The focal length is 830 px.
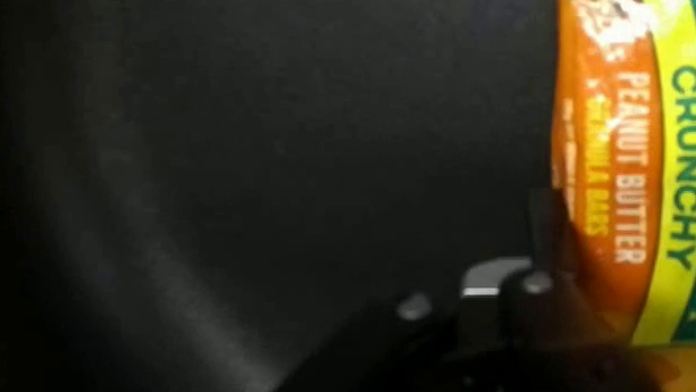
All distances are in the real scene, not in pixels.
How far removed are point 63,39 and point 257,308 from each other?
7.6cm

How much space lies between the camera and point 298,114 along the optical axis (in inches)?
7.66

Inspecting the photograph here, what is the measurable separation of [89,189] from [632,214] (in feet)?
0.414

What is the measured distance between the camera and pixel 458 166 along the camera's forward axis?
18.7cm

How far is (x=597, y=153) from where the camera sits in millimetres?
143

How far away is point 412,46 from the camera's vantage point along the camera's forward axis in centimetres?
18.3

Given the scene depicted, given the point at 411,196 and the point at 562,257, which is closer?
the point at 562,257

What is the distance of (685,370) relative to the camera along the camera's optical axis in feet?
0.485

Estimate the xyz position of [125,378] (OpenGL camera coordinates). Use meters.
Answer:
(-0.050, -0.042, -0.206)

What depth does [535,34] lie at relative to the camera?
0.174 m

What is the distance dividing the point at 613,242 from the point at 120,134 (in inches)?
4.63

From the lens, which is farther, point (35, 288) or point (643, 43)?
point (35, 288)

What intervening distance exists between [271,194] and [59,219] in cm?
4.7

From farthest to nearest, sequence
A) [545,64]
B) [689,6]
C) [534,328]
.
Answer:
[545,64] > [689,6] > [534,328]

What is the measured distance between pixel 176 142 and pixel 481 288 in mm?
99

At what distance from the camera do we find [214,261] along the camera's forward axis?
0.685 ft

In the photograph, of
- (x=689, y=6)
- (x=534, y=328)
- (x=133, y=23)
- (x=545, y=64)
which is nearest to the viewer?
(x=534, y=328)

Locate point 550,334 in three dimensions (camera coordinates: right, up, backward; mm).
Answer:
(26, -18, -106)

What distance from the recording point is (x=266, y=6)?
0.189 meters

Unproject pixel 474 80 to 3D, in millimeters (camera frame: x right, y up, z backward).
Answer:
(28, 26, -181)

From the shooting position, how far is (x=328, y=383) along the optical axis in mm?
108

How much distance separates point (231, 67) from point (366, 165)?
1.48 inches

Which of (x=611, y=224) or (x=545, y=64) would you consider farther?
(x=545, y=64)
